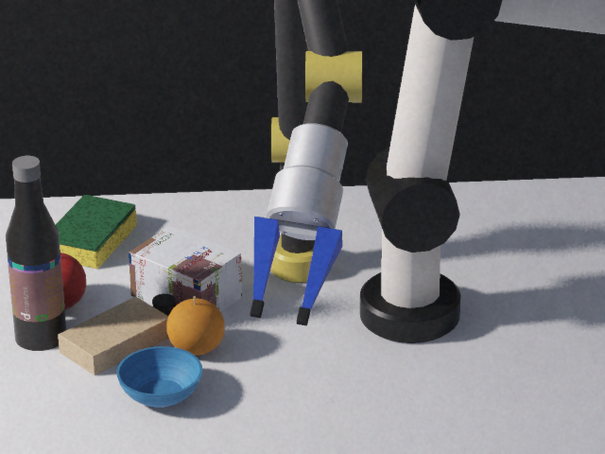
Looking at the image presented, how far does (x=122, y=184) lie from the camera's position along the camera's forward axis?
3.105m

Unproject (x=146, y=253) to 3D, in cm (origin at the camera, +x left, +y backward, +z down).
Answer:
(18.3, -255.0, 3.1)

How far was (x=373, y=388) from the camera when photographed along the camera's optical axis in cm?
241.7

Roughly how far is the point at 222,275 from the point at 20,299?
0.786 feet

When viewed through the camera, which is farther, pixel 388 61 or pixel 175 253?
pixel 388 61

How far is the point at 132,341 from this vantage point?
2.465 metres

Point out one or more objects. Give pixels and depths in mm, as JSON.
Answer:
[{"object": "box", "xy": [113, 335], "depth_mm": 2465}]

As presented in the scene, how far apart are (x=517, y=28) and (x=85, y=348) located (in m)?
0.889

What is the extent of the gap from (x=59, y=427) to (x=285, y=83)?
1.515 feet

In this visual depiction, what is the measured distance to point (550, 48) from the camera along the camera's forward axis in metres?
3.033

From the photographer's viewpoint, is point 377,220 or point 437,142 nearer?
point 437,142

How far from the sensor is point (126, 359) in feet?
7.911

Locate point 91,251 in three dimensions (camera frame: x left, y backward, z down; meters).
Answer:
(0.256, -2.626, 0.029)

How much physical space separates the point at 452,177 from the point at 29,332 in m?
0.863

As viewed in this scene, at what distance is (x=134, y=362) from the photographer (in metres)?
2.422

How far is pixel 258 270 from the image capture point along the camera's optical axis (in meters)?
2.125

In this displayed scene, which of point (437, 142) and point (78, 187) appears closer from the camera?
point (437, 142)

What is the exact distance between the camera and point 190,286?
2.511m
